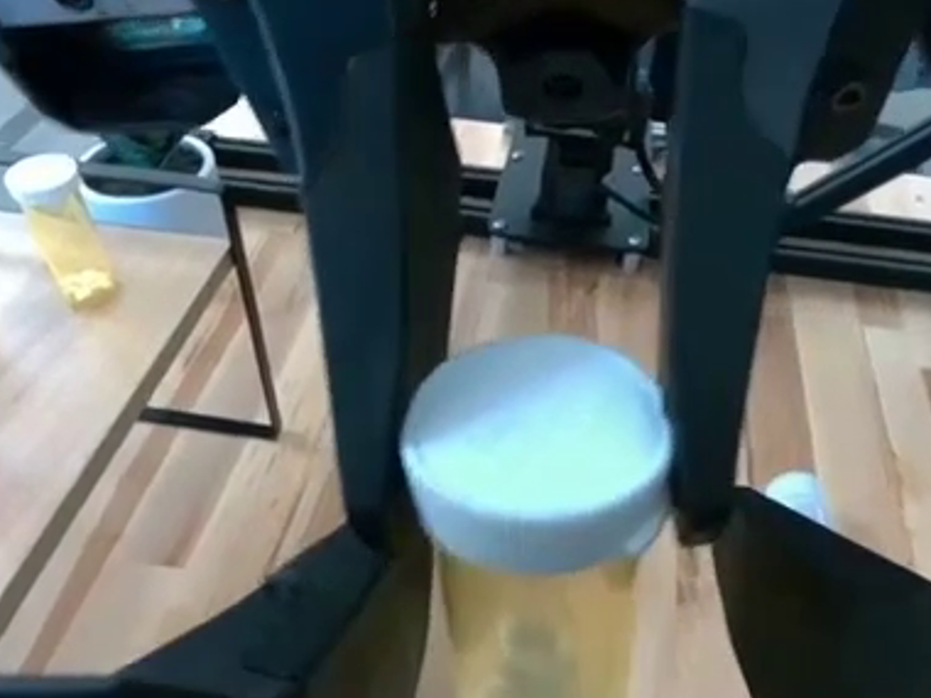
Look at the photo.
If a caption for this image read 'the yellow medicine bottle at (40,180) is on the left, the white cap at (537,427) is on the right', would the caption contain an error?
No.

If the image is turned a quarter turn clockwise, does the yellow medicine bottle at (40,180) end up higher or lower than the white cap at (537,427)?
Higher.

